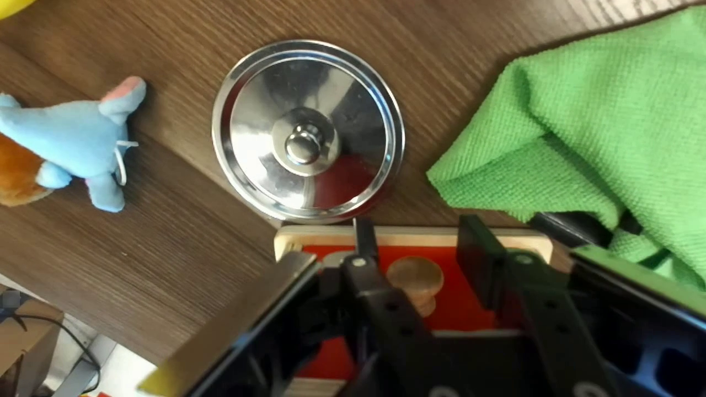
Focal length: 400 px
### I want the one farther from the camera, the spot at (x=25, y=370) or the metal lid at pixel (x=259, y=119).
The spot at (x=25, y=370).

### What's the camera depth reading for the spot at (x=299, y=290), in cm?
11.0 centimeters.

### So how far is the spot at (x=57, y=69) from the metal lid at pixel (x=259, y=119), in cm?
10.7 centimeters.

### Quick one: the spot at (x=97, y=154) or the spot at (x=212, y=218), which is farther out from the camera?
The spot at (x=212, y=218).

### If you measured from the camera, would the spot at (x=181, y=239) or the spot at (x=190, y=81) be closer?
The spot at (x=190, y=81).

